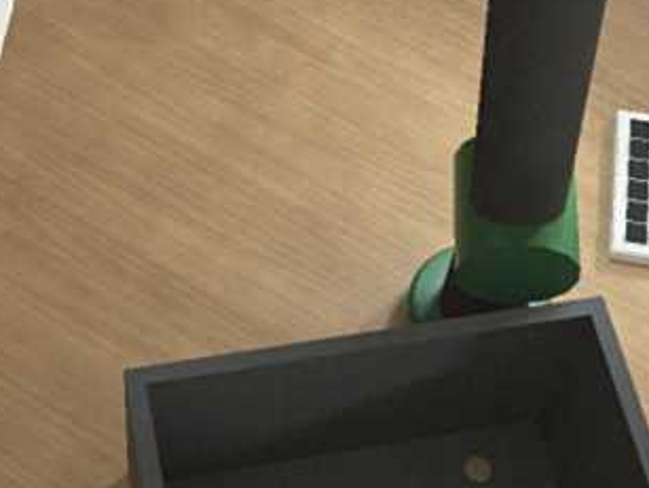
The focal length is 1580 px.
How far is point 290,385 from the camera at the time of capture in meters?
0.98

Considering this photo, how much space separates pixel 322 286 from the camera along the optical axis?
1.17 meters

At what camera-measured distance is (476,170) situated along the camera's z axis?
0.96 metres

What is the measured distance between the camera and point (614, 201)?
47.86 inches

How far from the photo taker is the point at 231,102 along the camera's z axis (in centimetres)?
124.4

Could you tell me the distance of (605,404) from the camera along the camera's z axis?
0.99 meters
